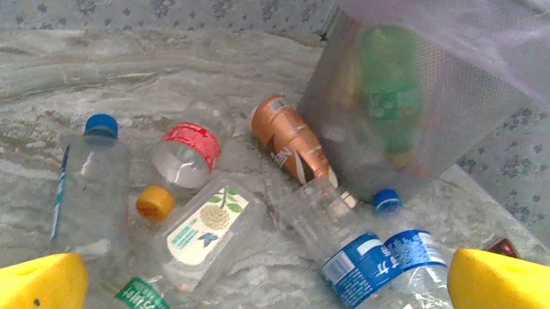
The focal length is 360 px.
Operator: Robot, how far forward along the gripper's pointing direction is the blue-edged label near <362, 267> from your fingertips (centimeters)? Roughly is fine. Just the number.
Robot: 17
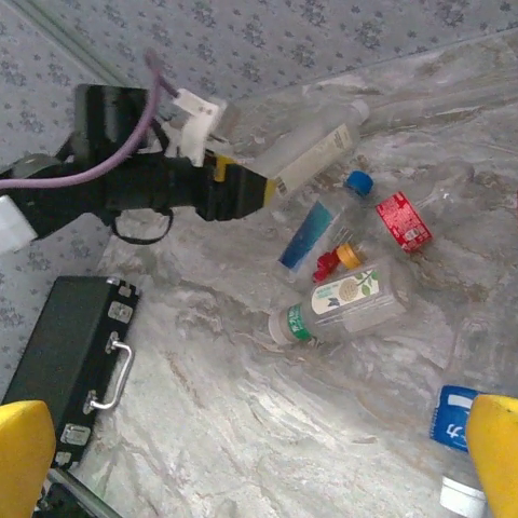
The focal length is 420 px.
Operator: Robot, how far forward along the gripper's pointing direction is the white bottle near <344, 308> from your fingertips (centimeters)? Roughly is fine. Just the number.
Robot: 29
